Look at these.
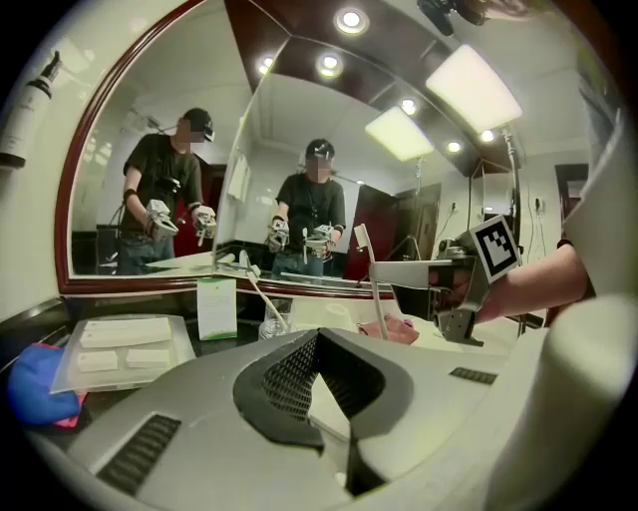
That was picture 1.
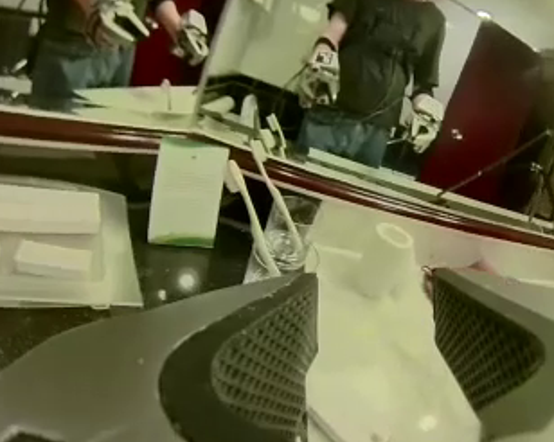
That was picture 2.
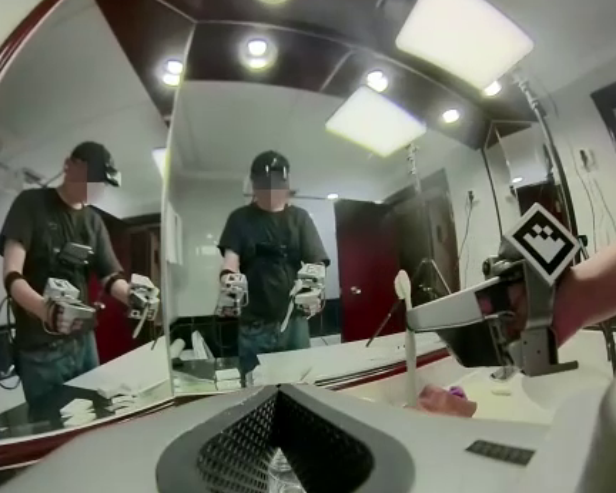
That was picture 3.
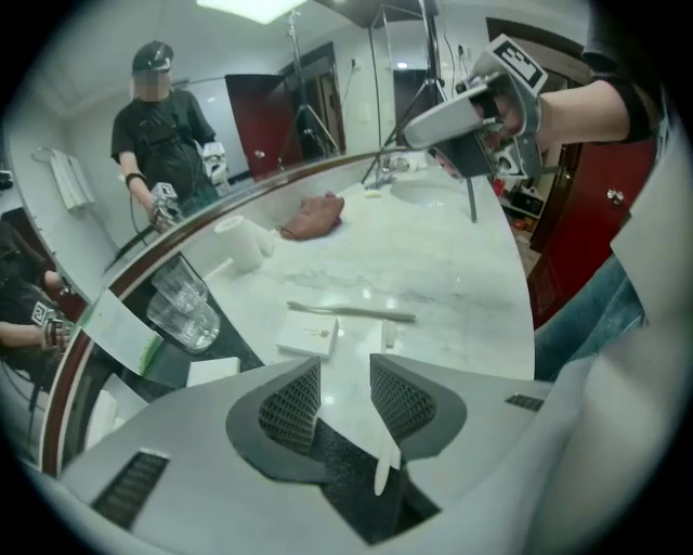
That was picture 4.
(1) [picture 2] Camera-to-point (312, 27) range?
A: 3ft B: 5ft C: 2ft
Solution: B: 5ft
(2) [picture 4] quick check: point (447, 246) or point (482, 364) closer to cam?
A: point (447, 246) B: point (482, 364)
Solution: B: point (482, 364)
